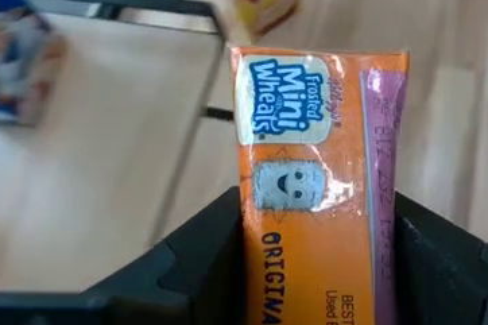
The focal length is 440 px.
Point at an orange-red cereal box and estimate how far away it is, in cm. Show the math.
Pixel: (317, 189)
Endpoints: (241, 204), (392, 204)
Apparent span = 392 - 241 = 151 px
Physical span ≈ 3.0 cm
Depth = focal length × physical span / apparent span = 440 × 3.0 / 151 = 8.7 cm
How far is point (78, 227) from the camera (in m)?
0.265
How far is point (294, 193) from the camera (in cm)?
8.4
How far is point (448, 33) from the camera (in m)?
0.446
